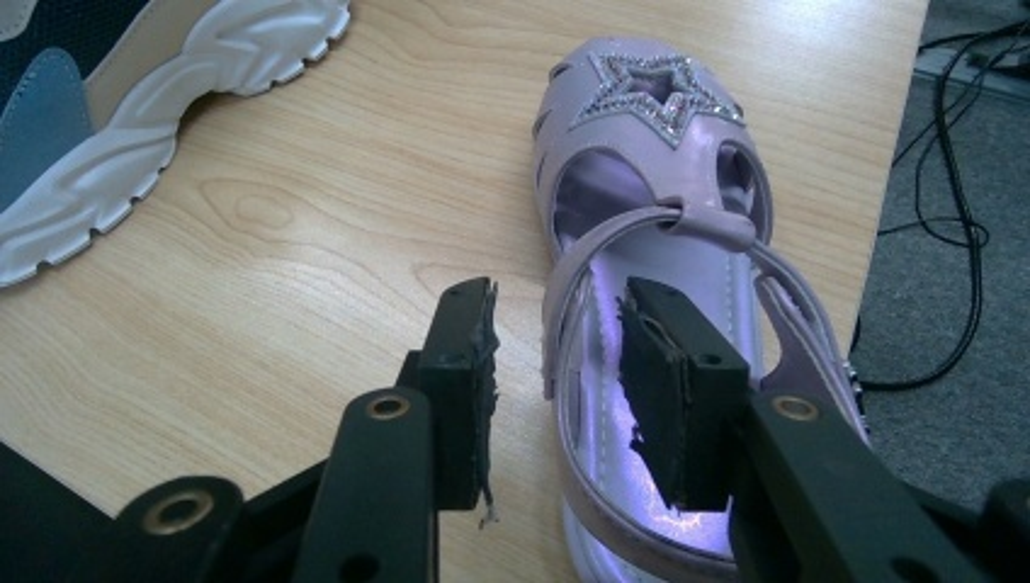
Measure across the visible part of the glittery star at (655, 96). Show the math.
Physical size ≈ 3.9 cm
Edge pixels: (602, 85), (739, 115)
Size in the image = √((739 - 602)² + (115 - 85)²) = 140 px
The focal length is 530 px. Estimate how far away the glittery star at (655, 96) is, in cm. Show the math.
Depth = focal length × physical size / size in the image = 530 × 3.9 / 140 = 14.8 cm
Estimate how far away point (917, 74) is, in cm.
104.6
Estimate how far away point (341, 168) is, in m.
0.20
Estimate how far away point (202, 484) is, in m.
0.06
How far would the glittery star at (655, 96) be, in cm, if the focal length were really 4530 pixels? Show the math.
Depth = focal length × physical size / size in the image = 4530 × 3.9 / 140 = 126.2 cm
